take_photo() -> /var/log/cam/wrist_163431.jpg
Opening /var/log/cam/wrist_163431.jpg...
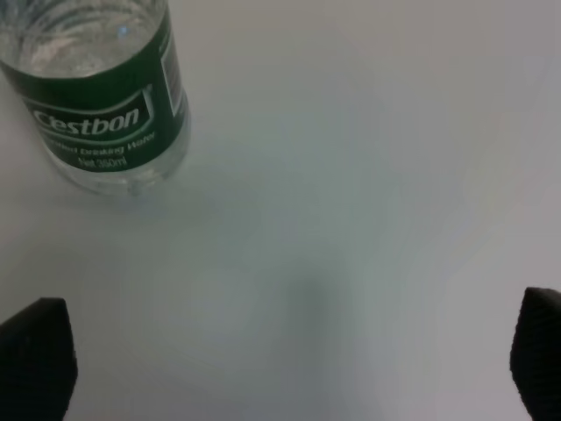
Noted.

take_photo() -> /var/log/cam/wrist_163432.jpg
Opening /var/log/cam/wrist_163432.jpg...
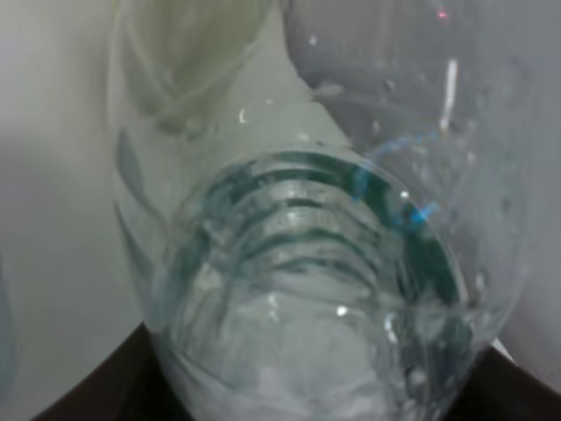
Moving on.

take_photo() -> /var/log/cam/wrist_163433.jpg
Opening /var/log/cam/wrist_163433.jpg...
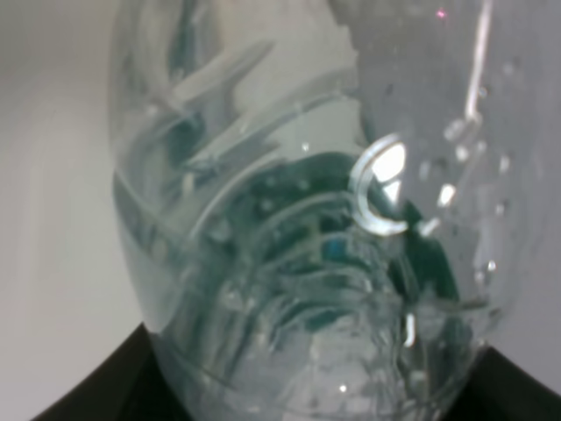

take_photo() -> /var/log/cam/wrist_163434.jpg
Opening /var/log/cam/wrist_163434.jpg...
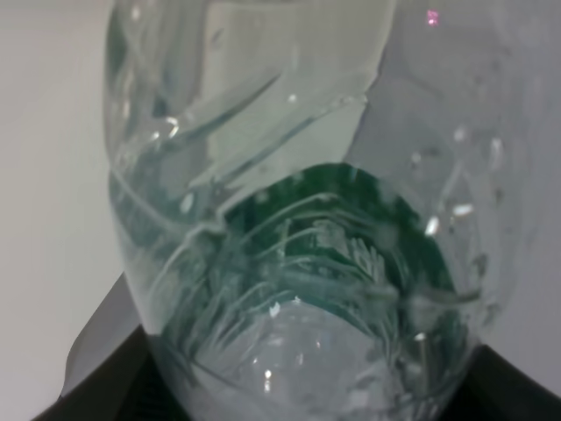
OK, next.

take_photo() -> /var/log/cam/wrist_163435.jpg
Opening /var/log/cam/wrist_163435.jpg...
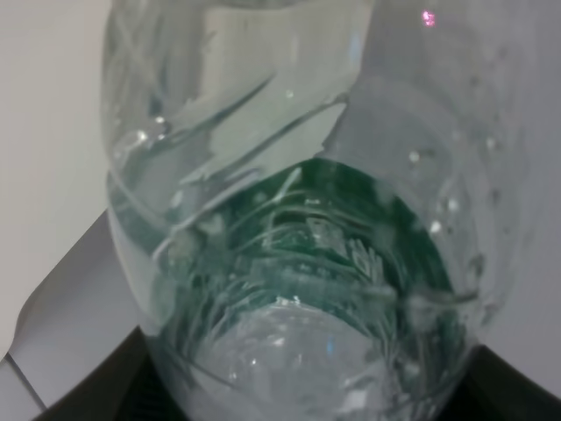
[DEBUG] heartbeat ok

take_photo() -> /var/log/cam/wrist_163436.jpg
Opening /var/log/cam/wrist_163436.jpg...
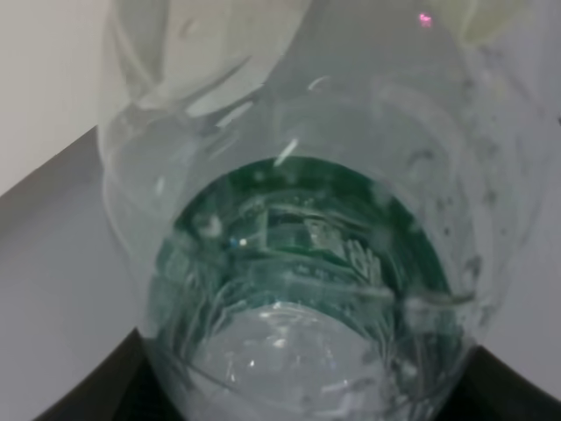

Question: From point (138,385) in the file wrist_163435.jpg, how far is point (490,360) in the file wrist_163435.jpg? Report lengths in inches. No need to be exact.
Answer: 3

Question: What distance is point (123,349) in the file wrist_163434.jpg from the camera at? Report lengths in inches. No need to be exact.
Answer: 4

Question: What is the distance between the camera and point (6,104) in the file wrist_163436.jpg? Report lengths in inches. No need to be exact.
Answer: 10

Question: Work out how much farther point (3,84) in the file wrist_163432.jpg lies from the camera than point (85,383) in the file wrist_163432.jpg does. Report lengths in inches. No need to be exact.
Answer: 6

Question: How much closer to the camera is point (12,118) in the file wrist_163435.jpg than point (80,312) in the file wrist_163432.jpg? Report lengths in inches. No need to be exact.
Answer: 1

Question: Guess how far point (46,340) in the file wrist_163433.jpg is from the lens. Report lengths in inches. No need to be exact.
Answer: 8

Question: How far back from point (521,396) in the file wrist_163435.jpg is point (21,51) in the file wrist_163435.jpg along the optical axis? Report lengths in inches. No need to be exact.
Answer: 3

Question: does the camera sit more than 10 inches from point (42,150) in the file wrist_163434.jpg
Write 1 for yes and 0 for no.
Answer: 0

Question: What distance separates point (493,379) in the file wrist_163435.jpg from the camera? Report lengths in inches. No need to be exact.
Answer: 4

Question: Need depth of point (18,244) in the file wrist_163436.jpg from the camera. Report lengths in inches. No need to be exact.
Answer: 14

